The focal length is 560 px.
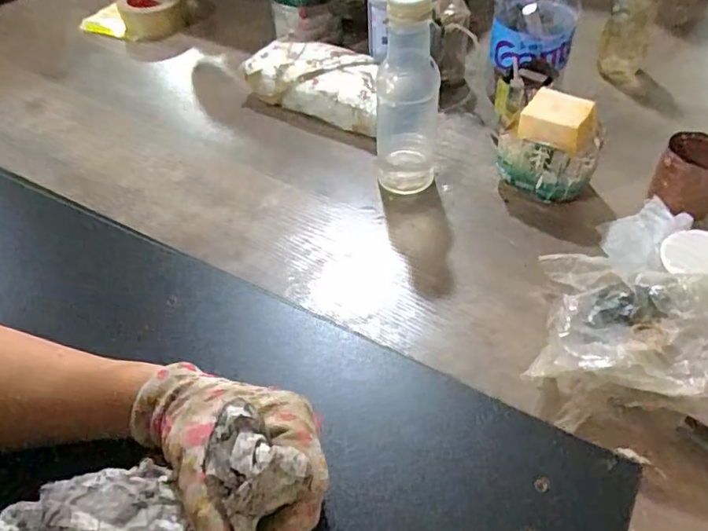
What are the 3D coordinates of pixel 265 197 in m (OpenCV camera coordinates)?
(-0.104, -0.080, 0.663)

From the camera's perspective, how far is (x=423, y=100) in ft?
1.953

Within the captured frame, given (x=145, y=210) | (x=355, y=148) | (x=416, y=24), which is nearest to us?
(x=416, y=24)

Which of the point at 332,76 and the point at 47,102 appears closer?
the point at 332,76

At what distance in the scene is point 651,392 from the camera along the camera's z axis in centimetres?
40.6

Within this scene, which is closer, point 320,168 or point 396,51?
point 396,51

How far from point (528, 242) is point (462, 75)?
1.132 ft

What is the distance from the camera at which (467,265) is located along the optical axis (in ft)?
1.877

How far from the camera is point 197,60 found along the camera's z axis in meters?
0.912

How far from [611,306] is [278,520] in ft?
1.064

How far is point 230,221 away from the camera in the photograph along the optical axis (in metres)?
0.636

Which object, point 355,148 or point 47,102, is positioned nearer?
point 355,148

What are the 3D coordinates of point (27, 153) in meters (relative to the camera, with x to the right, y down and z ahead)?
(-0.440, -0.151, 0.757)

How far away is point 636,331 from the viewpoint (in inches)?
17.28

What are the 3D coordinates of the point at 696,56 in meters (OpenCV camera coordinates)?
(0.525, -0.321, 0.862)

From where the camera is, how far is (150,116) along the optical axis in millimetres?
801

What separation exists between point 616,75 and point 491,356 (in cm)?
53.2

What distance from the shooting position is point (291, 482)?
24.5 cm

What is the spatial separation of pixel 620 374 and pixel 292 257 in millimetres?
328

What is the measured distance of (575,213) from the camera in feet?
2.007

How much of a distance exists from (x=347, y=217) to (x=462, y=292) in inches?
6.33

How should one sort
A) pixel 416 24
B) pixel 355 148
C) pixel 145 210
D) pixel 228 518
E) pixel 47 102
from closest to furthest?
pixel 228 518 < pixel 416 24 < pixel 145 210 < pixel 355 148 < pixel 47 102

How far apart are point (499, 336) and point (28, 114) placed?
2.479ft
